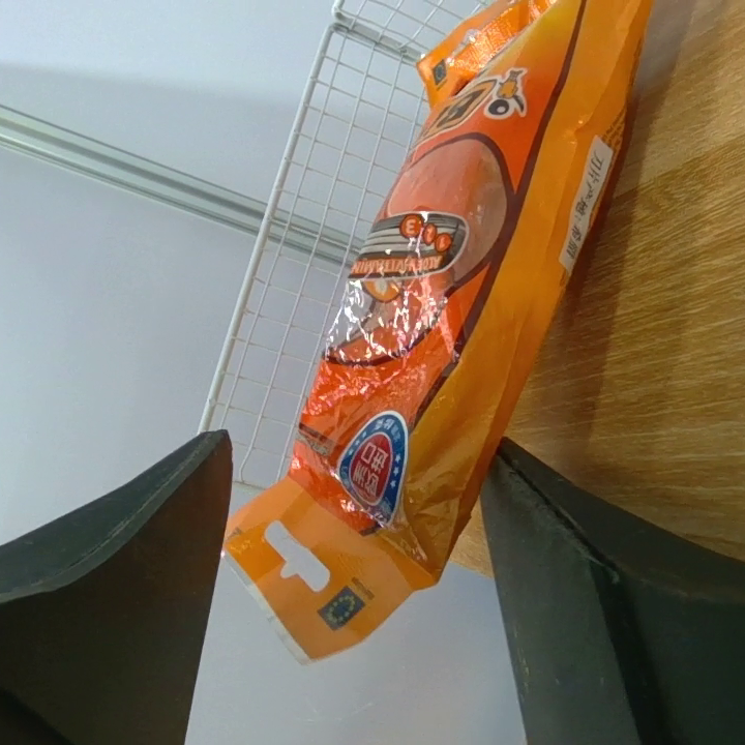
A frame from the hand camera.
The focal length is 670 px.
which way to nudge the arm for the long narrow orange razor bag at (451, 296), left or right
Right
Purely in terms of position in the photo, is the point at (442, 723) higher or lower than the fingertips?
Lower
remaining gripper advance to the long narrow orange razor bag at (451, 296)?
1.4 cm
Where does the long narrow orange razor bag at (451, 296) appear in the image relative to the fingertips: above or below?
Above
